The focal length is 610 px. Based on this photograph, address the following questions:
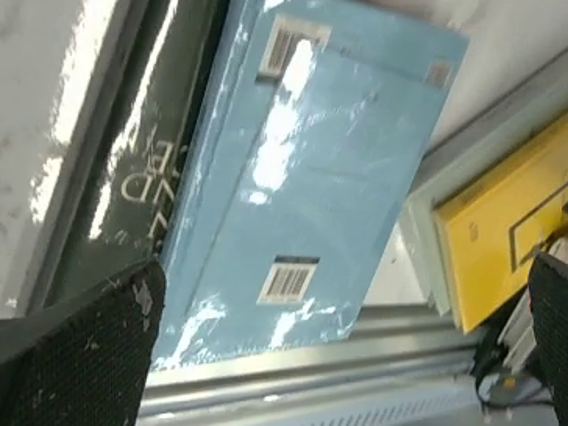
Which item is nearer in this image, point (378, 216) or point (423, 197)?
point (378, 216)

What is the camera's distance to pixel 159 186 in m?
0.298

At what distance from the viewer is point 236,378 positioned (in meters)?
0.429

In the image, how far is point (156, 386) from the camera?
39.1 centimetres

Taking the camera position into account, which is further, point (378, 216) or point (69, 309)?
point (378, 216)

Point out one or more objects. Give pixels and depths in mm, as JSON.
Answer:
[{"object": "black book", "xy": [110, 166], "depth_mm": 282}, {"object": "pale blue book", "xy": [309, 200], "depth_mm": 333}]

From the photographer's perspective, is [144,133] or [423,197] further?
[423,197]

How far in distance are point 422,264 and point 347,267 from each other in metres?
0.101

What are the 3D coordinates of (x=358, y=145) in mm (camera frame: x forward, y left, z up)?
(332, -41, 37)

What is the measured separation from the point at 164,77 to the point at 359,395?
0.349 m

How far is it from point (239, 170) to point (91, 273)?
8.7cm

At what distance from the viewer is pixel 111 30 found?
268 millimetres

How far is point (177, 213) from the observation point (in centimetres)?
30.0

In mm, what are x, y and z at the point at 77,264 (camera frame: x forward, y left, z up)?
(301, 97, -24)

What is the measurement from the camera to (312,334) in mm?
398

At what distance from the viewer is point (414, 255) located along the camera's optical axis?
0.453 meters

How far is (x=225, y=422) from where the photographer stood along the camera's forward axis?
1.456 ft
